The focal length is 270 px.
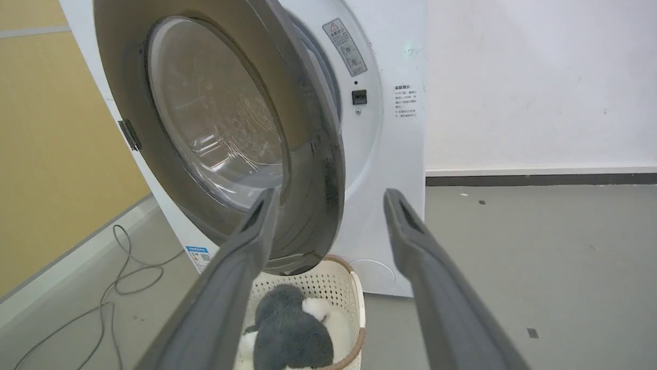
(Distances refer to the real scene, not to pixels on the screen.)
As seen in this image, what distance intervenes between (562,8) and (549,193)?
0.553m

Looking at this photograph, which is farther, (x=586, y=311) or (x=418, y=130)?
(x=586, y=311)

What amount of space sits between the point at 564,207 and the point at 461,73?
52.6 centimetres

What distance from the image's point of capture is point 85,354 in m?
0.624

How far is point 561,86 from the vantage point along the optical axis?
2.462 ft

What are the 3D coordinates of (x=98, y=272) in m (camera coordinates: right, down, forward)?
(-0.808, 0.308, 0.893)

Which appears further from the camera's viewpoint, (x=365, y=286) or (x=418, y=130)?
(x=365, y=286)

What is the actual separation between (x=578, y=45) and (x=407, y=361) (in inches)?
36.34

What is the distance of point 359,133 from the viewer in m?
0.440

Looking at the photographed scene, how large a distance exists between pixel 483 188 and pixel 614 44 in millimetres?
534

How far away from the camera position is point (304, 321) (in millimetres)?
502

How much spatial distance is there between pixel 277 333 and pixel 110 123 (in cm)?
107.4

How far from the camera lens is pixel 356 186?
1.581 feet

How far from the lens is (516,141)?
2.802 feet

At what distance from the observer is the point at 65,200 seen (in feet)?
2.886

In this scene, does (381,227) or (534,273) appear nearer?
(381,227)

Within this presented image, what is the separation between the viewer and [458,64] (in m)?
0.784

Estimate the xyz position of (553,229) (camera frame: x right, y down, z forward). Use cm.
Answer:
(64.2, 12.8, 73.9)

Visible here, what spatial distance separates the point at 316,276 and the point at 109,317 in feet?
2.062

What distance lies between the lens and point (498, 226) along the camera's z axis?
0.787 meters

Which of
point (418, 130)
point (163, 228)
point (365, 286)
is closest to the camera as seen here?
point (418, 130)

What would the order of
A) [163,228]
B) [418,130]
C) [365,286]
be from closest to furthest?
1. [418,130]
2. [365,286]
3. [163,228]

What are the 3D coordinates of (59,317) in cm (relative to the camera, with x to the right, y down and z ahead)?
(-80.4, 39.7, 73.9)
